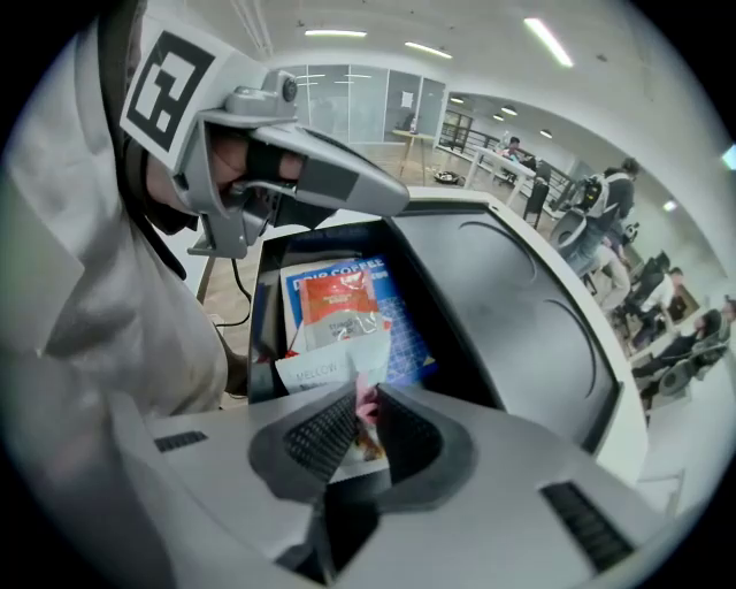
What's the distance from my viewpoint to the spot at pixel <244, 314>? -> About 0.950 metres.
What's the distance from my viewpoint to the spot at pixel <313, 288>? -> About 0.149 metres.
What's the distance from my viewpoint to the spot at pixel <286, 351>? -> About 0.129 metres.
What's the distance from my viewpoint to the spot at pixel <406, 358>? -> About 0.122 metres.
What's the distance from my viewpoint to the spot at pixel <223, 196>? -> About 0.090 metres.
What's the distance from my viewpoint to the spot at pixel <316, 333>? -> About 0.129 metres.
